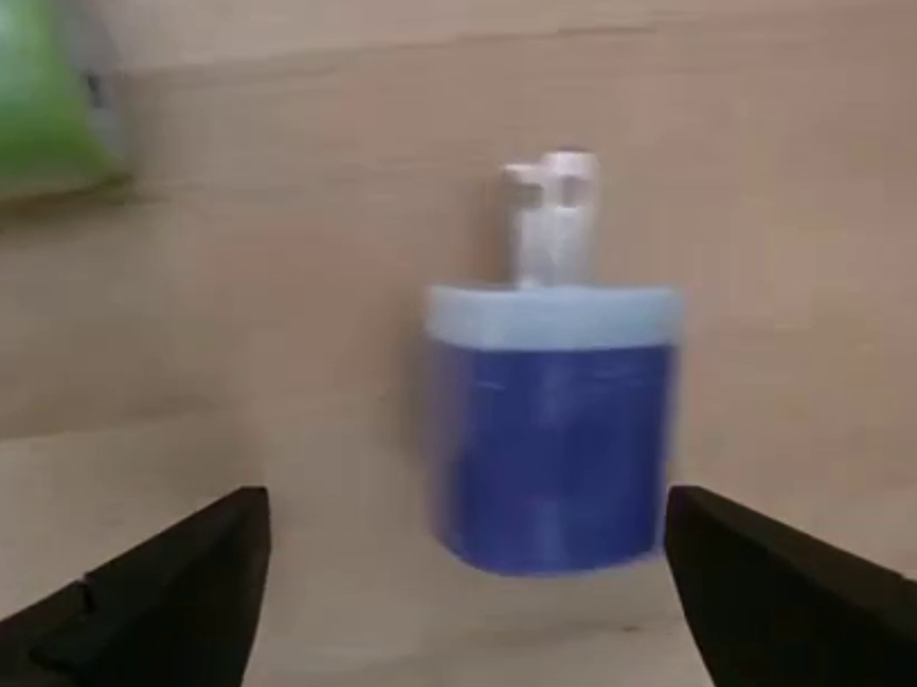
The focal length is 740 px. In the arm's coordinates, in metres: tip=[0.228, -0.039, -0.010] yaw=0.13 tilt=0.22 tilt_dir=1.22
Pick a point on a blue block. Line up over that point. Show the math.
Blue block: at (554, 421)
Going straight down, the gripper lands at: (481, 517)
Offset right in the picture ≈ 0.003 m
Offset up in the picture ≈ 0.019 m
Picture right, in the arm's axes = (cos(yaw), sin(yaw)) = (cos(0.13), sin(0.13)) = (0.992, 0.130)
Picture up, in the arm's axes = (-sin(yaw), cos(yaw)) = (-0.130, 0.992)
Move = offset right × picture right + offset up × picture up = 0.003 × (0.992, 0.130) + 0.019 × (-0.130, 0.992) = (0.001, 0.019) m
New position = tip + move = (0.228, -0.039) + (0.001, 0.019) = (0.229, -0.020) m
Length of the move = √(0.001² + 0.019²) = 0.019 m
Lined up before the move (within 0.02 m)? 0.019 < 0.02, so yes
